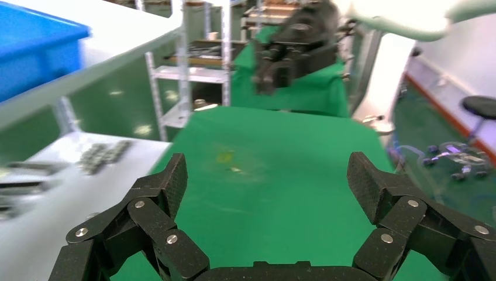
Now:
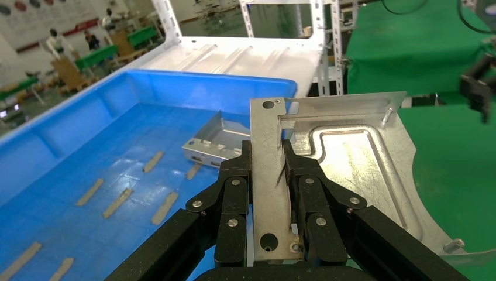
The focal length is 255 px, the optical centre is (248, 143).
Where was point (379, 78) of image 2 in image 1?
[259, 88]
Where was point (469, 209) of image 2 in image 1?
[270, 193]
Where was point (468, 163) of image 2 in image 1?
[285, 157]
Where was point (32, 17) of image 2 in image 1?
out of view
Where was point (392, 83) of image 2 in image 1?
[269, 94]
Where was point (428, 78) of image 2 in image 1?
[297, 95]
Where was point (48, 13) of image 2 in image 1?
out of view
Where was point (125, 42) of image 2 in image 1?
out of view
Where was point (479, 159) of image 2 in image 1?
[294, 155]
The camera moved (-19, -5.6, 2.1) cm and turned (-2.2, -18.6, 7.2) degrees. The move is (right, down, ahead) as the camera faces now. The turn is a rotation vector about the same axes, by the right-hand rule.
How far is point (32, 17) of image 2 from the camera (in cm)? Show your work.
Match in image 1: out of view, so can't triangulate
Depth by eye ≈ 404.0 cm
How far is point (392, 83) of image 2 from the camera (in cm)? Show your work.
Match in image 1: (269, 94)
Lens distortion: small
Corrected for the turn = (269, 94) rotated by (2.2, 18.6, -7.2) degrees = (350, 71)
Disparity in x = 350 − 392 = -42 px
Pixels from centre = 350 − 248 = 102 px
Depth = (focal length × move right − pixels from centre × move ahead) ÷ disparity = (255 × (-19) − 102 × 2.1) ÷ (-42) = (-4845 − 214.2) ÷ (-42) = -5059.2 ÷ (-42) = 120.5 cm
